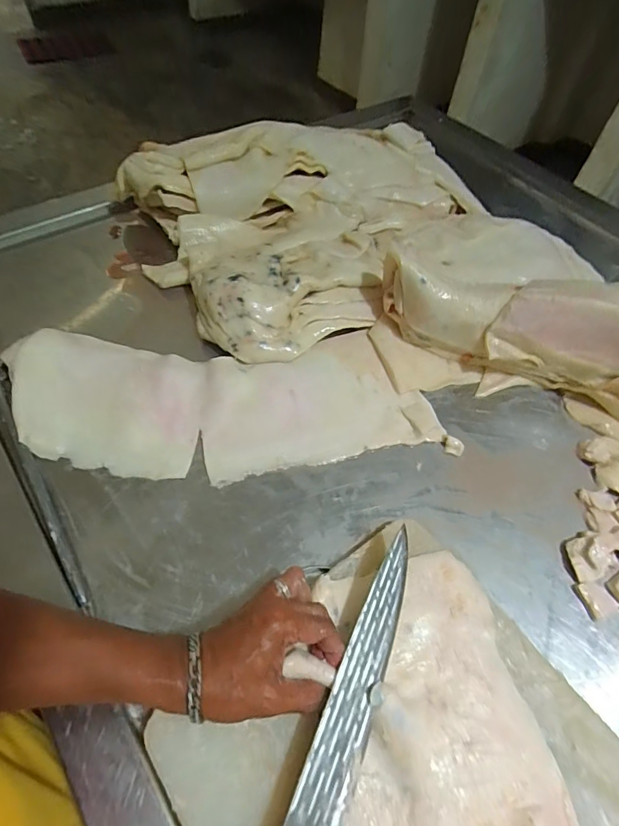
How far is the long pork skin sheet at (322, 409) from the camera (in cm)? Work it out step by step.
Opposite edges: (202, 447), (429, 402)
Actual size ≈ 28.3 cm
Size in pixels = √((429 − 202)² + (447 − 402)²) = 231 px
Focal length ≈ 440 px
Distance = focal length × actual size / size in pixels = 440 × 28.3 / 231 = 53.9 cm
